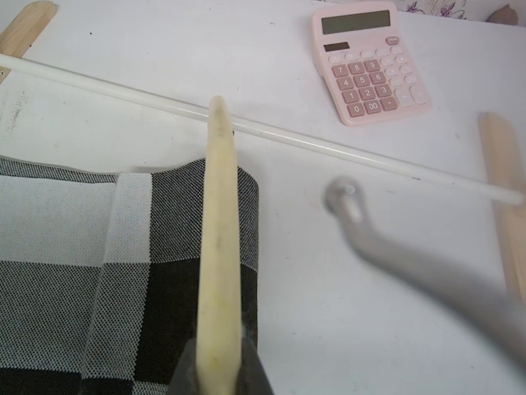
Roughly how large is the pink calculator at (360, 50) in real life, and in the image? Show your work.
True size ≈ 15.2 cm
Endpoints: (343, 4), (387, 120)
Apparent size = √((387 - 343)² + (120 - 4)²) = 124 px
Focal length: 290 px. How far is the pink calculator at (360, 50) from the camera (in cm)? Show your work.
Distance from the camera = focal length · true size / apparent size = 290 · 15.2 / 124 = 35.5 cm
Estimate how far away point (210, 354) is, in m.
0.077
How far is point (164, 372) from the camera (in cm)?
21.9
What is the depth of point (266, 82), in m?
0.361
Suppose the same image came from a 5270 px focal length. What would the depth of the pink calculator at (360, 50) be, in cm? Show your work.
Distance from the camera = focal length · true size / apparent size = 5270 · 15.2 / 124 = 646.0 cm
